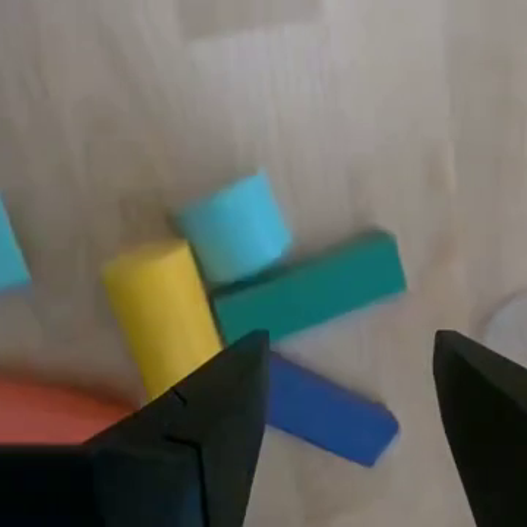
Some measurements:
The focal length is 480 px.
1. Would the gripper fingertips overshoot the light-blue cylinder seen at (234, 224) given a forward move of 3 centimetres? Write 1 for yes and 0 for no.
0
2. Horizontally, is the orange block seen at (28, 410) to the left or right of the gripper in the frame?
left
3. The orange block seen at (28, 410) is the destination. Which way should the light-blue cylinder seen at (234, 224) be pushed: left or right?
left
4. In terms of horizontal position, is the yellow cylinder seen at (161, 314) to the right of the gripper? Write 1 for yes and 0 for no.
0
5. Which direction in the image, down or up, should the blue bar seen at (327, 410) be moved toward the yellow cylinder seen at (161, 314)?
up
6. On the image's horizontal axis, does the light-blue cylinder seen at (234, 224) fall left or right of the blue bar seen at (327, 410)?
left
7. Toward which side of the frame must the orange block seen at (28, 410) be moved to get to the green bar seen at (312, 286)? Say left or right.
right
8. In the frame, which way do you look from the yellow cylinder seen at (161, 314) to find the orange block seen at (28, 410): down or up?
down
